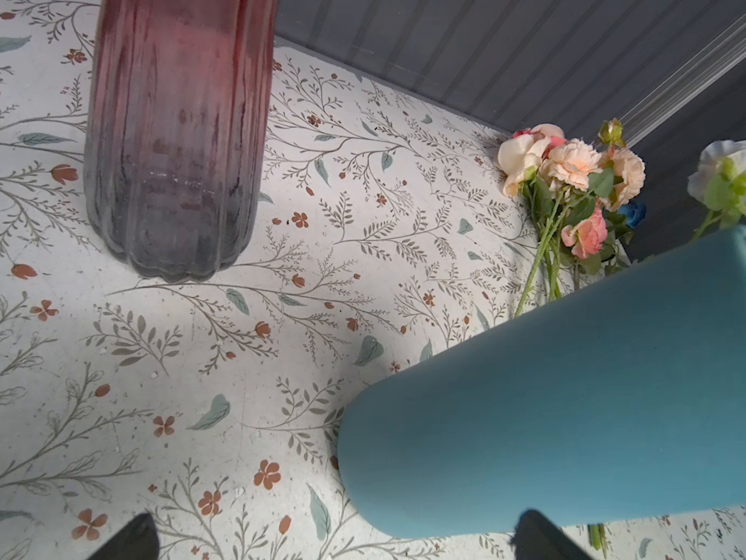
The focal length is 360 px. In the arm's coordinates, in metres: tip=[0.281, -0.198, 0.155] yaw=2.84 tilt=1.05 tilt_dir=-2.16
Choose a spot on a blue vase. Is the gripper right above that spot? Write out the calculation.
Blue vase: pixel (654, 397)
Spot straight below the gripper: (228, 538)
Error right in the image ≈ 0.077 m
Error up in the image ≈ 0.030 m
Image right, in the arm's axes = (cos(yaw), sin(yaw)) = (cos(2.84), sin(2.84)) = (-0.955, 0.297)
Image up, in the arm's axes = (-sin(yaw), cos(yaw)) = (-0.297, -0.955)
Move = error right × image right + error up × image up = 0.077 × (-0.955, 0.297) + 0.030 × (-0.297, -0.955) = (-0.082, -0.006) m
Goal = tip + move = (0.281, -0.198) + (-0.082, -0.006) = (0.199, -0.204) m
Length of the move = √((-0.082)² + (-0.006)²) = 0.082 m
Lined up (within 0.02 m)? 0.082 ≥ 0.02, so no
